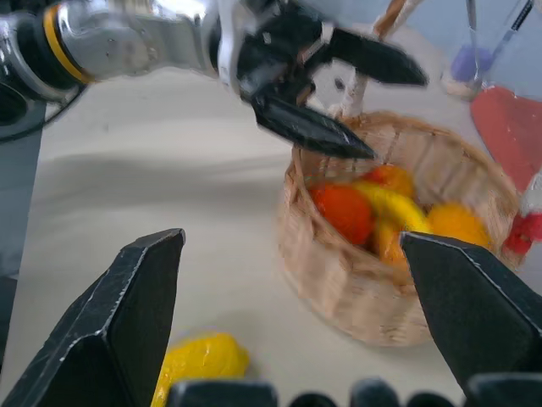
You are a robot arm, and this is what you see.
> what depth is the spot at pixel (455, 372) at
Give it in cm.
7.7
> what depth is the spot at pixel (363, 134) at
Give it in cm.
34.1
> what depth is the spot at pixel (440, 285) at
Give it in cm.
8.3
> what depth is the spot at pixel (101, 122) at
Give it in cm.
41.4
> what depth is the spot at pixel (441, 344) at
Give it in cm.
8.2
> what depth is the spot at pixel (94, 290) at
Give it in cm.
6.5
